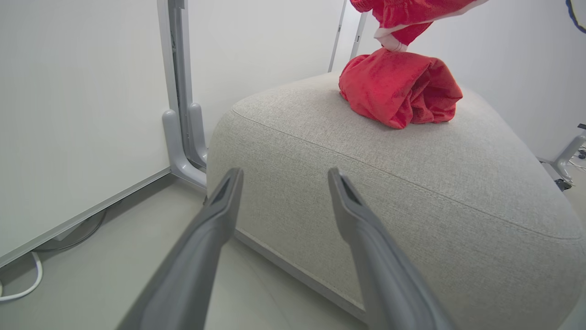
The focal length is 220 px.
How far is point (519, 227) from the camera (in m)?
0.224
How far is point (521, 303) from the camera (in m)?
0.220
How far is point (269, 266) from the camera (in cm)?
50.4
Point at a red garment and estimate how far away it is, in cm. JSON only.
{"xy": [399, 90], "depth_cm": 29.0}
